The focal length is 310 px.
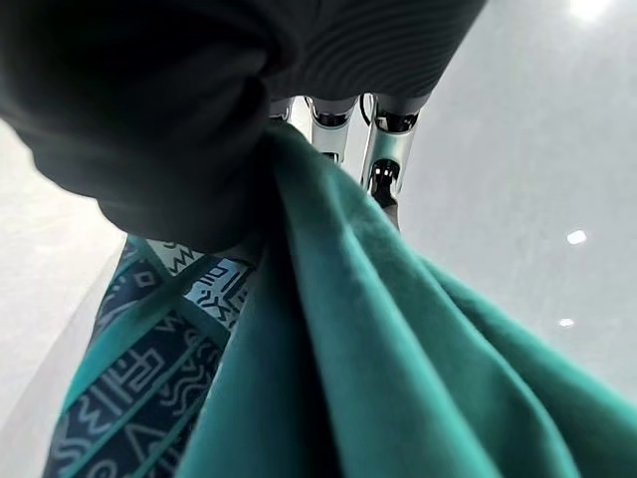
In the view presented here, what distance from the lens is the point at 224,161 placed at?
0.066 metres

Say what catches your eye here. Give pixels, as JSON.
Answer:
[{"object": "patterned band", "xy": [150, 368]}]

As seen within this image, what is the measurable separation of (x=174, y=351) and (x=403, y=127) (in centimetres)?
9.6

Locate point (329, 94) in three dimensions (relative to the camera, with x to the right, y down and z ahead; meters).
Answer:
(0.007, -0.042, 0.083)

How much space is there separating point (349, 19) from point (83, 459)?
0.345 ft

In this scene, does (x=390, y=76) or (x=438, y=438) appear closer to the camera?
(x=438, y=438)

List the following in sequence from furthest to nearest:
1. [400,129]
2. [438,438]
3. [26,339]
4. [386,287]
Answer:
[26,339] → [400,129] → [386,287] → [438,438]

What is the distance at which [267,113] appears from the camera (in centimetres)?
7.0

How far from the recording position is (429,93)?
0.091 meters

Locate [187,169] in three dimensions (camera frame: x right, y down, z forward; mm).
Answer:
(-23, -17, 63)

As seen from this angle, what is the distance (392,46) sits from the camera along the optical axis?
0.223 feet

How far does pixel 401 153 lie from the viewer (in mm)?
112

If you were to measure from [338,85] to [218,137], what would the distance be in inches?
1.43

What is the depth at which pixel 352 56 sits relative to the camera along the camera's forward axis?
6.9 cm

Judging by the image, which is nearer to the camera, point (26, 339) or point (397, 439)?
point (397, 439)

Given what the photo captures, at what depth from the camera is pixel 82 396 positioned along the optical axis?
75 millimetres

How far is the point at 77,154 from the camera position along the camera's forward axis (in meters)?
0.059

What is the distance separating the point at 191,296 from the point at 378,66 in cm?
7.5
